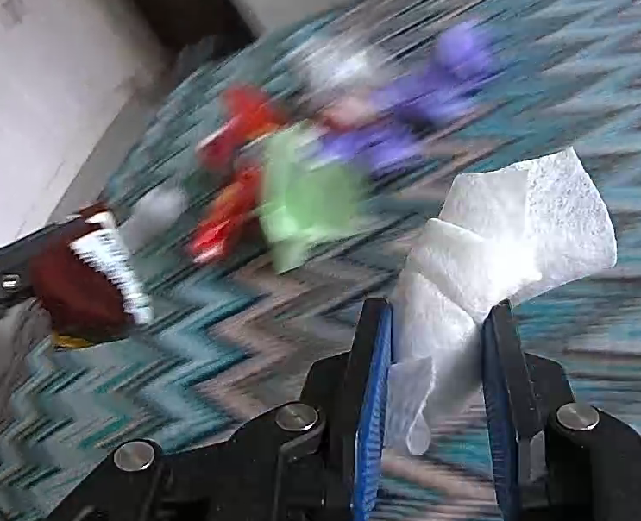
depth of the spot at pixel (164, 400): 34.0 centimeters
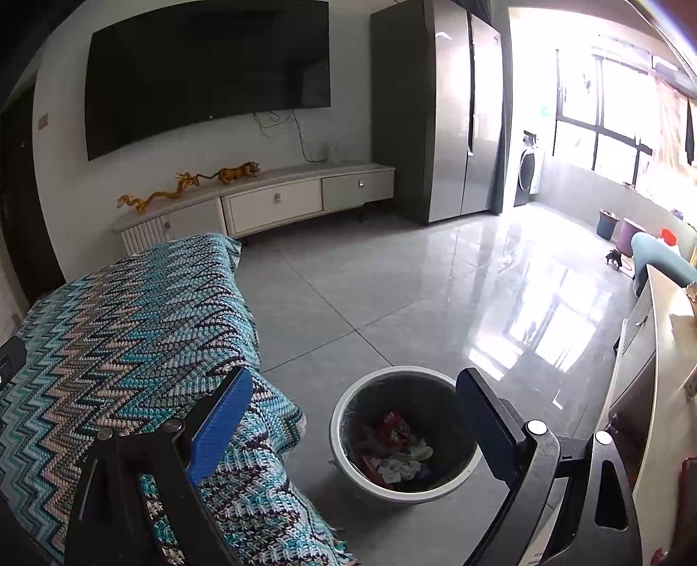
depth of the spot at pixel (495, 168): 188.5 centimeters
